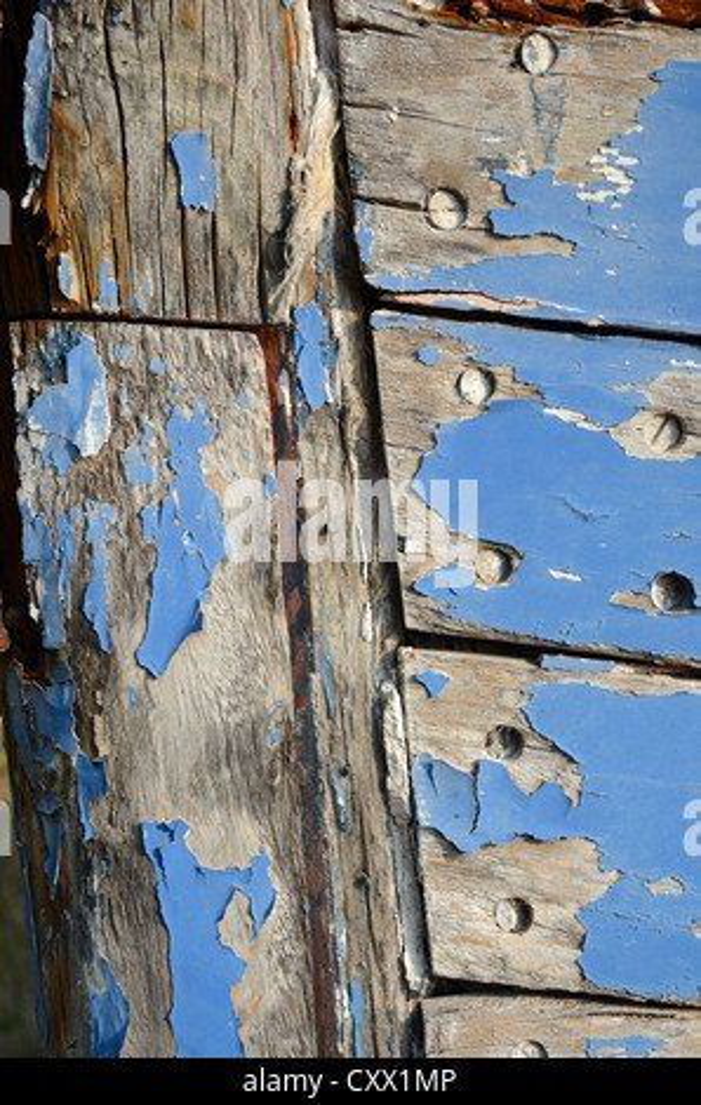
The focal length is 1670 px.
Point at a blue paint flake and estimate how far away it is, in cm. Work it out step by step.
Location: (182, 544)
Edges: (161, 675), (198, 407)
Apparent span = √((198 - 161)² + (675 - 407)²) = 271 px
Physical span ≈ 14.0 cm
Distance = focal length · physical span / apparent span = 1670 · 14.0 / 271 = 86.3 cm
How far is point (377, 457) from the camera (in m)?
0.886
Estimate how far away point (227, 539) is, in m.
0.872
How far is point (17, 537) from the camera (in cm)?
88.2
